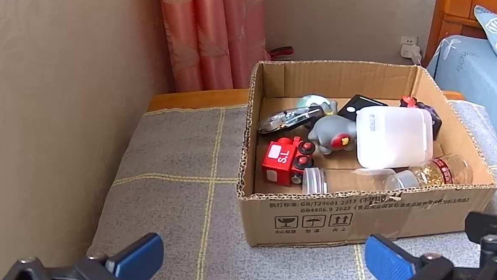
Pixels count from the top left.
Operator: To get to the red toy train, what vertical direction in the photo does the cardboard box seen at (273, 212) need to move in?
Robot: Up.
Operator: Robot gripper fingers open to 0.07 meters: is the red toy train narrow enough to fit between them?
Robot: Yes.
